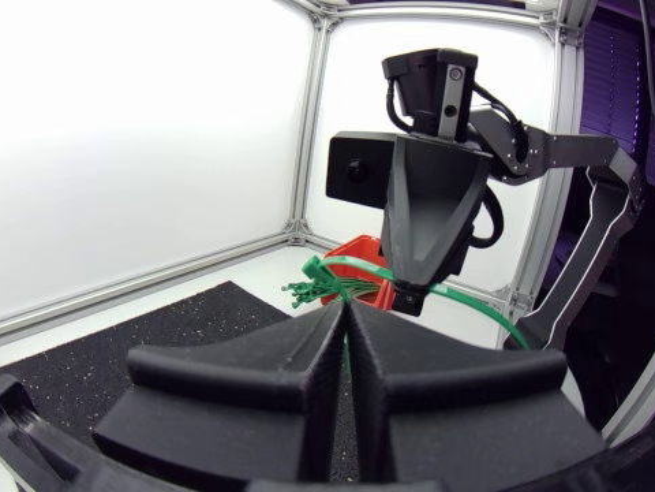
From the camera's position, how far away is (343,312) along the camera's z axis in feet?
0.324

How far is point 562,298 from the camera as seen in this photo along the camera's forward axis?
0.310m

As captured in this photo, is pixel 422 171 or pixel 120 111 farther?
pixel 120 111

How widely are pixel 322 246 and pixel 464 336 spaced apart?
0.536m

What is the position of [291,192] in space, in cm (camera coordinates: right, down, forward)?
(-12.0, -17.6, 100.0)

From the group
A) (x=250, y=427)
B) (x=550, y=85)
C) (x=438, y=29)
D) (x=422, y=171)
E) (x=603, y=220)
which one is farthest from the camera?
(x=438, y=29)

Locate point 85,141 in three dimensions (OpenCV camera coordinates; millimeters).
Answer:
(-464, -184, 429)

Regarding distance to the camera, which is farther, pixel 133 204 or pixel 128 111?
pixel 133 204

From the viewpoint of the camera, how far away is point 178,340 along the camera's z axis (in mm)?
480

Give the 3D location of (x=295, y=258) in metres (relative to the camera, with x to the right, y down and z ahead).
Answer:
(-0.096, 0.039, 0.922)

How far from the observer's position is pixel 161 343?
1.517 feet

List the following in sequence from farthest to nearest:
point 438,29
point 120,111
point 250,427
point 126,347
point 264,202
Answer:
point 264,202
point 438,29
point 120,111
point 126,347
point 250,427

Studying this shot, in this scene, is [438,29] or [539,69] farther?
[438,29]

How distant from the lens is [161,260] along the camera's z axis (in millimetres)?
673

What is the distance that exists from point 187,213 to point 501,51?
0.890 m

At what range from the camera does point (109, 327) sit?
1.507 feet

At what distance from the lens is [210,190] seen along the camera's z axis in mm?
738

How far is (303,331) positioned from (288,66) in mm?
916

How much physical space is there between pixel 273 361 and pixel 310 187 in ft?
3.191

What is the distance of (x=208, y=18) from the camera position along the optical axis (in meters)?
0.530

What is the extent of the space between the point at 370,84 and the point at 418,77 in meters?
0.689

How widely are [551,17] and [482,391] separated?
0.837 metres

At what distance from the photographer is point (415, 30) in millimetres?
679
